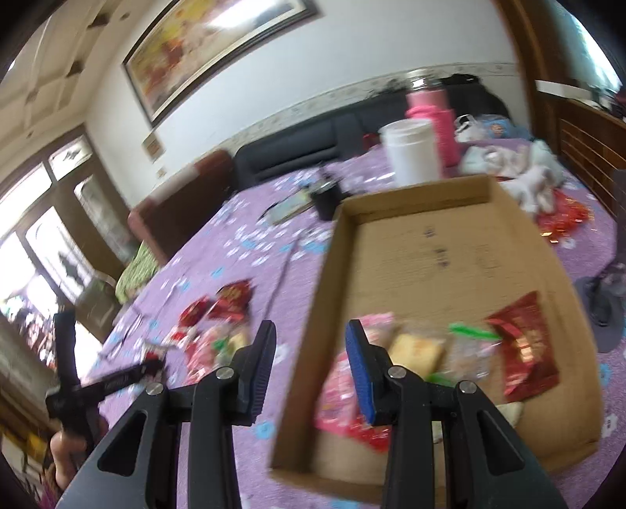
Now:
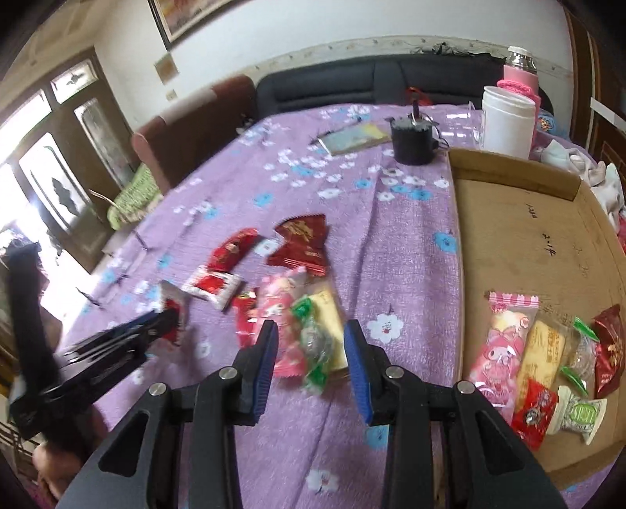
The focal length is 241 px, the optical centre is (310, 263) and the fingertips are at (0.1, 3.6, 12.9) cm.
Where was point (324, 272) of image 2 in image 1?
[242, 320]
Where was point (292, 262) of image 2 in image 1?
[224, 315]
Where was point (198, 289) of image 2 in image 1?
[171, 341]
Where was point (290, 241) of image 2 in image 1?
[219, 301]
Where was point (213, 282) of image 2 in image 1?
[180, 335]
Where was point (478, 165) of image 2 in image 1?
[372, 207]
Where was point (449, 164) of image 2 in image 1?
[341, 216]
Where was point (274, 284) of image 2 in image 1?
[209, 330]
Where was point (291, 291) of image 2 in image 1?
[216, 334]
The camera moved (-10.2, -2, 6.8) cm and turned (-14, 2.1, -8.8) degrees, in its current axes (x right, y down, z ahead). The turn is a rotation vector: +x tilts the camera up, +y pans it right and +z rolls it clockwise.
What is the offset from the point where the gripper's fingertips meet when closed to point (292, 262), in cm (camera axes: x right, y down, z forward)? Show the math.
Match in image 1: (224, 315)
Lens distortion: too large to triangulate
Estimated depth ~ 20.0 cm
Right of the camera = (x - centre x) * depth / focal length = (292 - 310) * 20.0 / 241 = -1.5 cm
Down from the camera = (y - centre y) * depth / focal length = (262 - 263) * 20.0 / 241 = -0.1 cm
Offset = (right, down, depth) - fingertips = (-1.5, -0.1, 20.0) - (0.1, 3.6, 12.9) = (-1.6, -3.7, 7.1) cm
Would closing now pinch that exact spot? no
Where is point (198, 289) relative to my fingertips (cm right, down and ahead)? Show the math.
Match in image 1: (171, 341)
Lens distortion: too large to triangulate
Estimated depth ~ 22.1 cm
Right of the camera ~ -11.3 cm
Down from the camera ~ 2.6 cm
Offset = (right, down, depth) - fingertips = (-11.3, 2.6, 22.1) - (0.1, 3.6, 12.9) = (-11.4, -1.0, 9.2) cm
Would closing now pinch that exact spot? no
